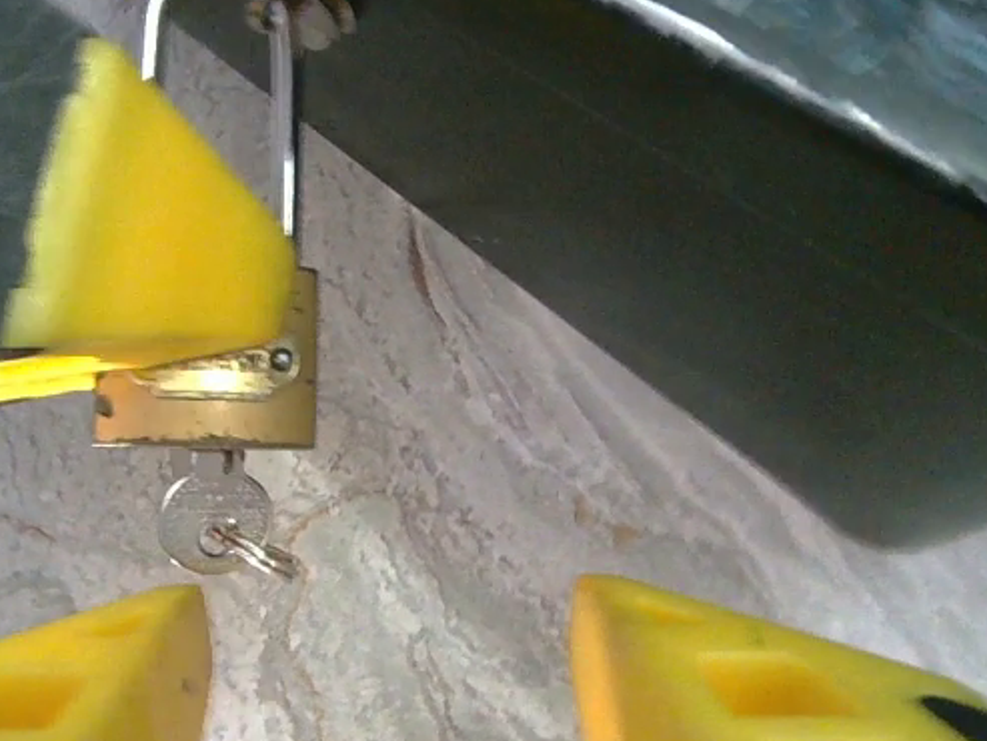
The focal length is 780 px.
**how far the key at column 217, row 513 from gripper fingers**
Approx. 0.028 m.

**Is the padlock at column 235, row 401 located at the right of the gripper, in this picture?**
No.

**What forward distance along the gripper's axis separates the fingertips from the padlock at column 235, row 401?**
Approx. 0.020 m.

**Based on the hand-eye camera, up or down to aim at the padlock at column 235, row 401?**
Up.

